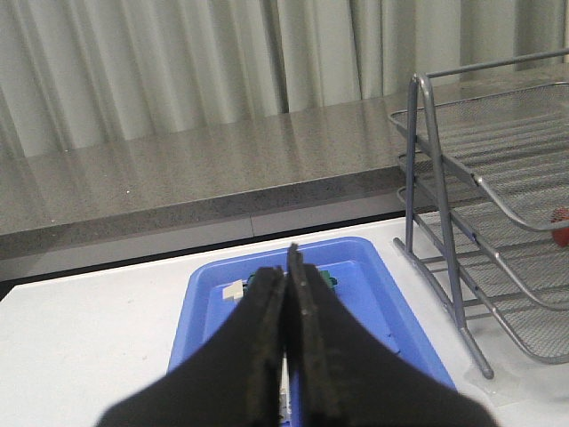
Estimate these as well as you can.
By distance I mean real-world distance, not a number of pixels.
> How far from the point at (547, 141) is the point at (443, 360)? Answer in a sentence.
The estimated distance from the point at (547, 141) to the point at (443, 360) is 28.2 centimeters.
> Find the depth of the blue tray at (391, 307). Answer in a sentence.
From the viewpoint of this photo, the blue tray at (391, 307) is 49.2 centimeters away.
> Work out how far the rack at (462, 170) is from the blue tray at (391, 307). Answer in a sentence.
Between the rack at (462, 170) and the blue tray at (391, 307), the distance is 18.4 centimeters.
